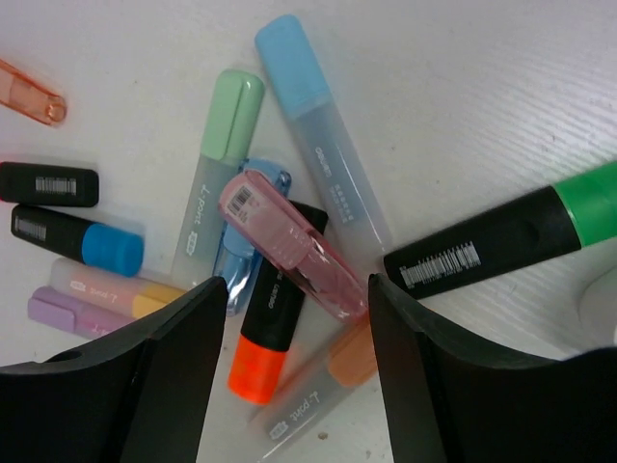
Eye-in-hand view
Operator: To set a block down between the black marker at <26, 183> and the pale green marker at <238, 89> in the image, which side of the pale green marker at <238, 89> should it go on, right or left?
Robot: Left.
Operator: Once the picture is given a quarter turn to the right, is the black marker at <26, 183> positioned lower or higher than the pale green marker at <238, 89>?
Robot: Higher.
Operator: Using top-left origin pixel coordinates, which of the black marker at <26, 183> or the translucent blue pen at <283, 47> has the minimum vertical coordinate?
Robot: The translucent blue pen.
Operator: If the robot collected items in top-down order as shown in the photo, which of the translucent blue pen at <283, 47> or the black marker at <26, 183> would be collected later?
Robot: The black marker.
